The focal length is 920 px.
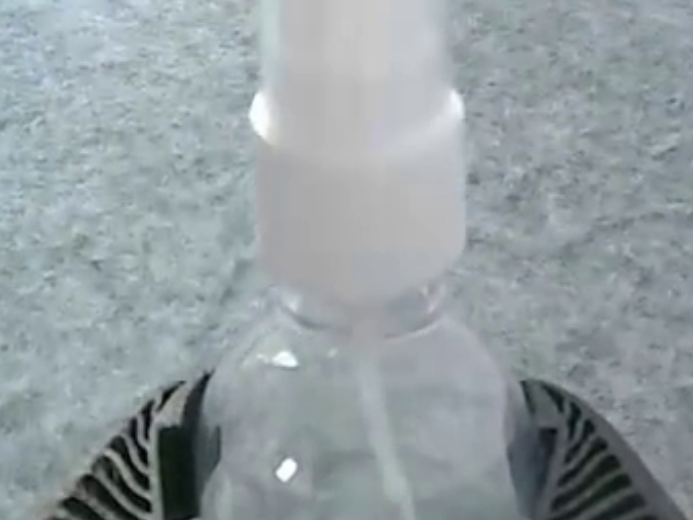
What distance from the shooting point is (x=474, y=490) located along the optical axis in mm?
120

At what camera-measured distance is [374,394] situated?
0.380ft

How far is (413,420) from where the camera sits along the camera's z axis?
117mm

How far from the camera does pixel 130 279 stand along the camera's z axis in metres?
0.290

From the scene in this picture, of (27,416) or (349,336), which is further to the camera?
(27,416)

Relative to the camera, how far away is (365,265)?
0.341 feet

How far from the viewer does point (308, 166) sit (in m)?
0.098

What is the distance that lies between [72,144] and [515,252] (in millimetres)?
159

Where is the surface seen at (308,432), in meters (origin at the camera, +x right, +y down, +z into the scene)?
(-0.005, 0.022, 0.118)

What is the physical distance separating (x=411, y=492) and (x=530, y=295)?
189 millimetres

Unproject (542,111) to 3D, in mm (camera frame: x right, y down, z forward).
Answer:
(75, -57, 348)

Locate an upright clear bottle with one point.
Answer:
[343,516]

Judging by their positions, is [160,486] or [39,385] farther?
[39,385]

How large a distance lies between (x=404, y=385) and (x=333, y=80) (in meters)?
0.042

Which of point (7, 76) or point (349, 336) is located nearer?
point (349, 336)

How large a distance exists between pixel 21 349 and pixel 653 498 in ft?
0.727

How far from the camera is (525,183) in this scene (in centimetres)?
32.7

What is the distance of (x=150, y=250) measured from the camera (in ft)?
0.974
